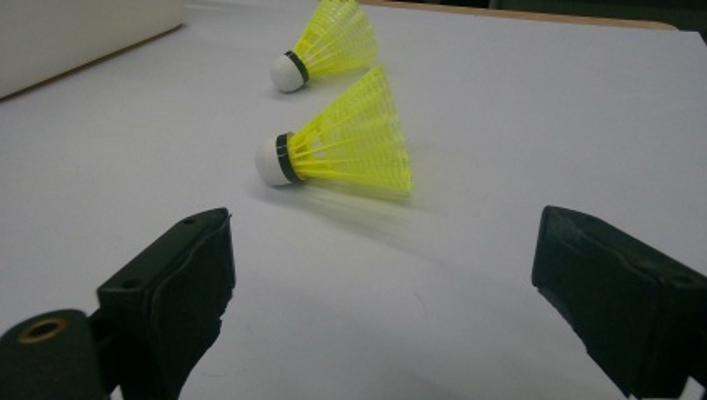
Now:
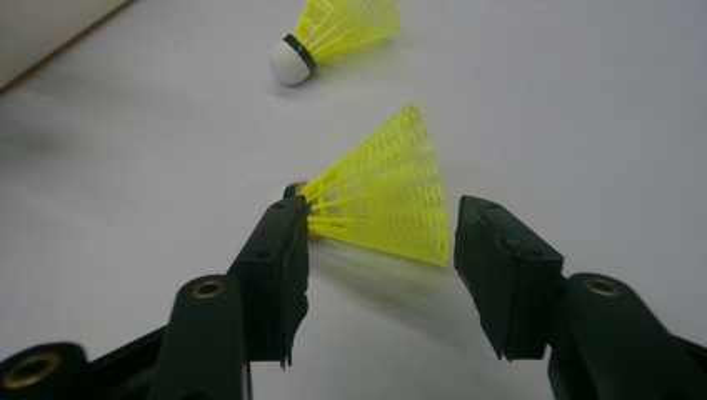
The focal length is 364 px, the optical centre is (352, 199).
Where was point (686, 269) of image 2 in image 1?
[603, 204]
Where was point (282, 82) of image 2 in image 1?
[280, 89]
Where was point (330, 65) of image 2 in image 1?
[321, 82]
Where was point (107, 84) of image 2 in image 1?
[127, 89]
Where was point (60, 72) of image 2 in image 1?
[86, 81]
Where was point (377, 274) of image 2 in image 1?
[352, 208]
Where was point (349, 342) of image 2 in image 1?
[325, 253]
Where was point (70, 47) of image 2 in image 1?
[97, 66]
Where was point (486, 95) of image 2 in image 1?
[446, 101]
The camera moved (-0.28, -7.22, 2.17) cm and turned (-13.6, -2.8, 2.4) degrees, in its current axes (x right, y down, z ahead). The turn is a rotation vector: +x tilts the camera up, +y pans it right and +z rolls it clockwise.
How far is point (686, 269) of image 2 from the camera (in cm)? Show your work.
Match in image 1: (603, 204)
Lens distortion: small
Without the rotation = (603, 204) rotated by (13.6, 2.8, -2.4) degrees = (636, 103)
Shift in y = 103 - 269 = -166 px
Pixels from centre = 103 - 199 = -96 px
Depth = (focal length * move down - pixels from centre * move ahead) / shift = (364 * (-7.22) - (-96) * 2.17) / (-166) = (-2628.08 - (-208.32)) / (-166) = -2419.76 / (-166) = 14.6 cm
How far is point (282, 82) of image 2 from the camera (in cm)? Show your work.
Match in image 1: (280, 89)
Lens distortion: small
Without the rotation = (280, 89) rotated by (13.6, 2.8, -2.4) degrees = (285, -10)
Shift in y = -10 - 82 = -92 px
Pixels from centre = -10 - 199 = -209 px
Depth = (focal length * move down - pixels from centre * move ahead) / shift = (364 * (-7.22) - (-209) * 2.17) / (-92) = (-2628.08 - (-453.53)) / (-92) = -2174.55 / (-92) = 23.6 cm
